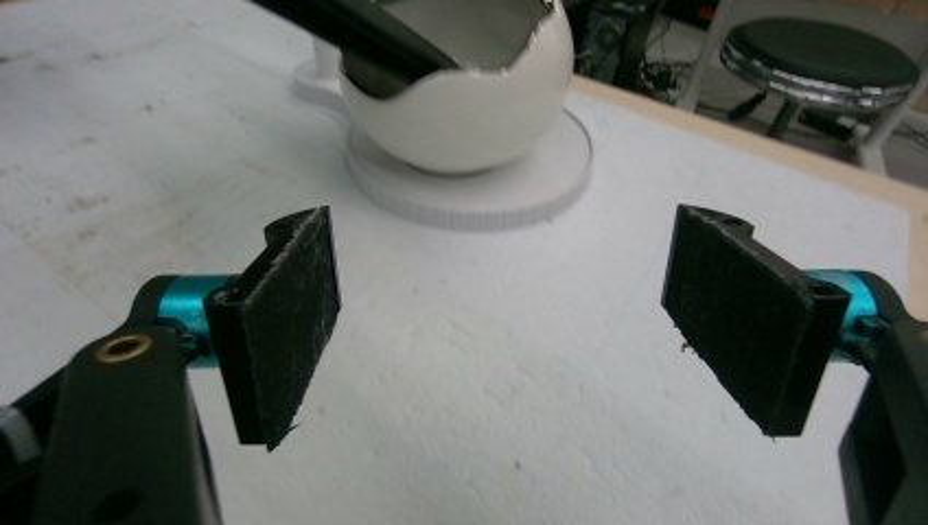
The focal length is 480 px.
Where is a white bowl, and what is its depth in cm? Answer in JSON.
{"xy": [465, 121], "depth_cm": 23.7}
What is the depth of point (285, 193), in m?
0.292
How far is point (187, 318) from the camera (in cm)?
8.1
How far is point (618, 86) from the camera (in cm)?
171.2
